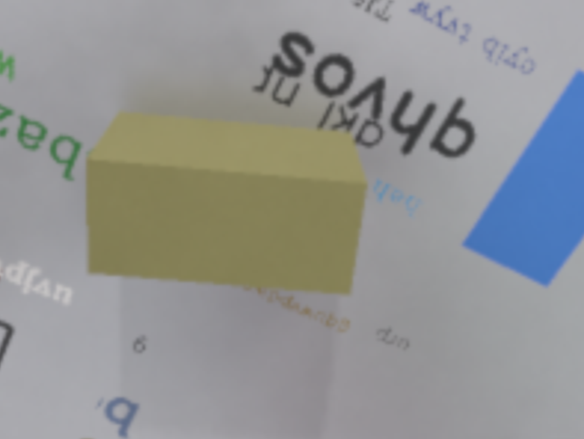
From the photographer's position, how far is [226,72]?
0.203 m

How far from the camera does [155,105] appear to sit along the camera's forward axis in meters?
0.205

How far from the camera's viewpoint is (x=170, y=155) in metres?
0.176

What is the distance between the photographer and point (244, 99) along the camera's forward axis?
0.673ft

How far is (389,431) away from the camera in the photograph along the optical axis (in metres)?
0.247

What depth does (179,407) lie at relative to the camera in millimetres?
241

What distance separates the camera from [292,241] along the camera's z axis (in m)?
0.177
